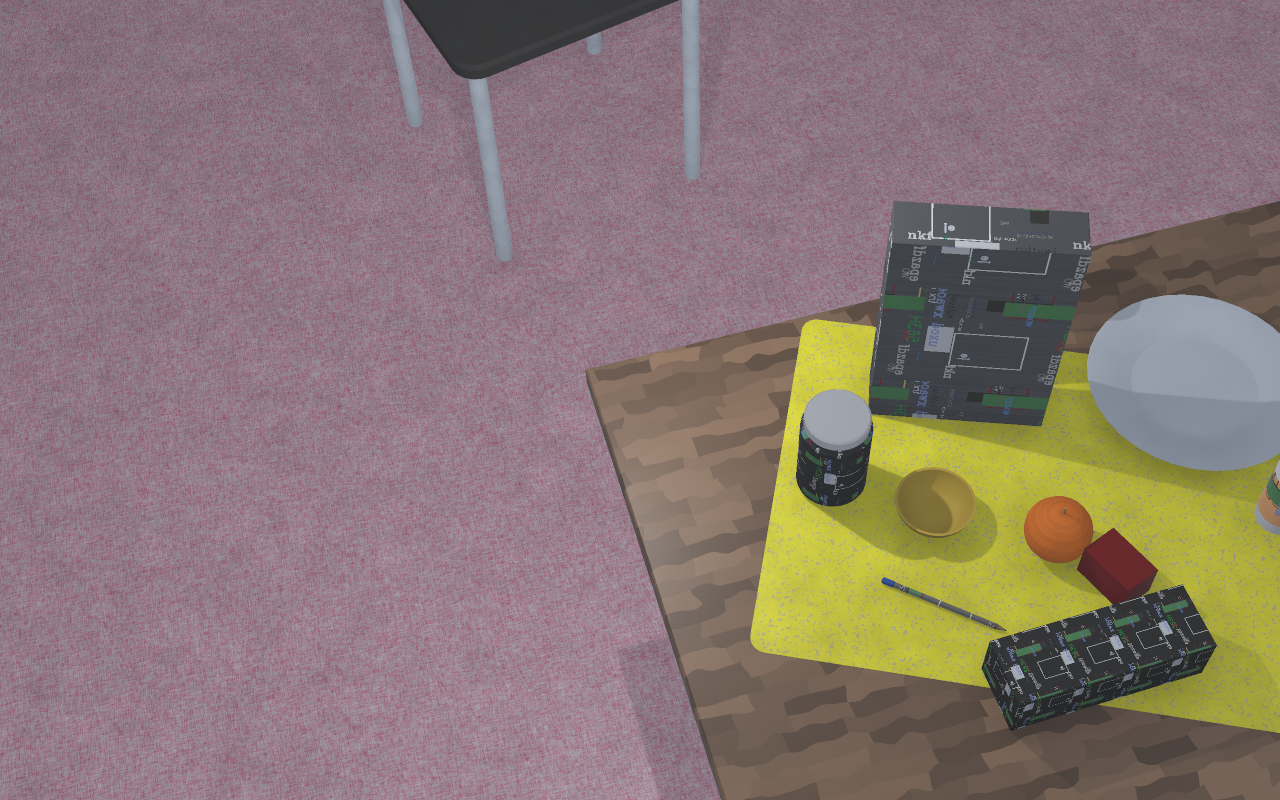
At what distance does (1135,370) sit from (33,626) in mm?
1650

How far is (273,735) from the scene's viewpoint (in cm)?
237.2

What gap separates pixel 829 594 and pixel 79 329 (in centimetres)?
162.4

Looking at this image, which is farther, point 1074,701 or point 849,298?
point 849,298

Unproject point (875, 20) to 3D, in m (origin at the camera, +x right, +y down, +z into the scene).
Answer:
(0.459, -0.739, 3.195)

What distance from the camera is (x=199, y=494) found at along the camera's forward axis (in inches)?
102.96

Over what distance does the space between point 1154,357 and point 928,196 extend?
1.087 m

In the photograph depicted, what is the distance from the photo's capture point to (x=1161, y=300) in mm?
1919

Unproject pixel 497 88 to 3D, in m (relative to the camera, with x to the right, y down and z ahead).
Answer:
(-0.271, -0.593, 3.122)

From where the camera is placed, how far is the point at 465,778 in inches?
91.48

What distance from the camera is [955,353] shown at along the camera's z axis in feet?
5.751

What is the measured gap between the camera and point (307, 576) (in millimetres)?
2522

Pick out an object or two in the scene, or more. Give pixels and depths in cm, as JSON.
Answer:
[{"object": "box", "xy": [975, 311], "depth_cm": 169.2}, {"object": "block", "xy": [1116, 568], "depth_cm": 168.7}]

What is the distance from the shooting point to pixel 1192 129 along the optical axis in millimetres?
2999

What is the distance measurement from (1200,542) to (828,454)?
41.6 centimetres

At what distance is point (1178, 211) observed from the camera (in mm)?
2887

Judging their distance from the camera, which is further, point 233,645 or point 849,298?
point 849,298
